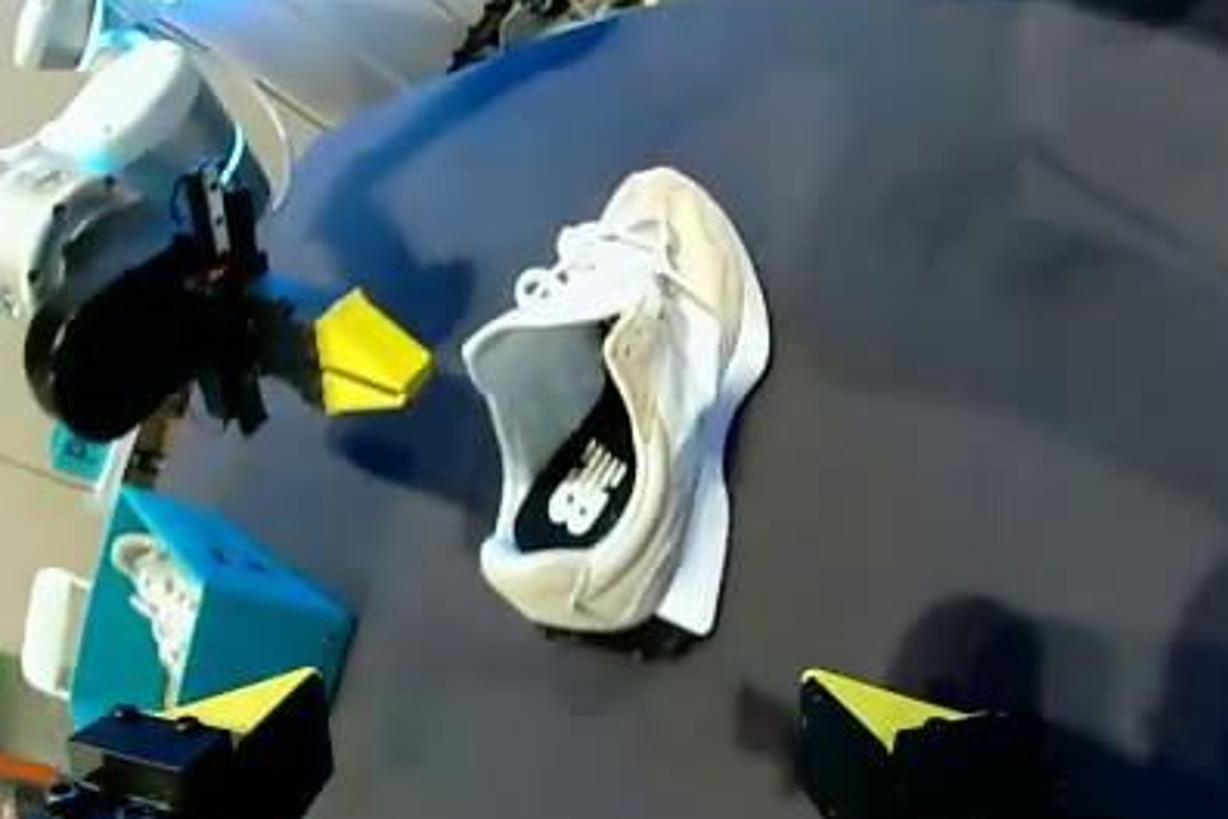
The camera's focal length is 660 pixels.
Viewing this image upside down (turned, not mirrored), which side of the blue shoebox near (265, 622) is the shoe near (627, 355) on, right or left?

left

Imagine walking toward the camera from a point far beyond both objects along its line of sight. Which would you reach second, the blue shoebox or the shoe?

the shoe

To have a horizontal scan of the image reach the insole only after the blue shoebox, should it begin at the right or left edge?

left

